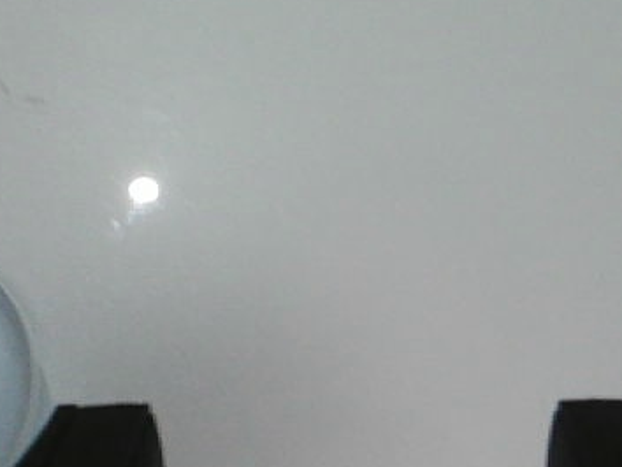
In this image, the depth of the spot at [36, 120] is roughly 51 centimeters.
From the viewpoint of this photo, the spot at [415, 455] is 44 centimeters away.
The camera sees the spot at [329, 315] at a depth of 47 centimeters.
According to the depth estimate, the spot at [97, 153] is 51 centimeters from the camera.
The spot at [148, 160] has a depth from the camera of 51 centimeters.
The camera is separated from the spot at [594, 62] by 56 centimeters.
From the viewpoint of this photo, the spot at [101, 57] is 54 centimeters away.
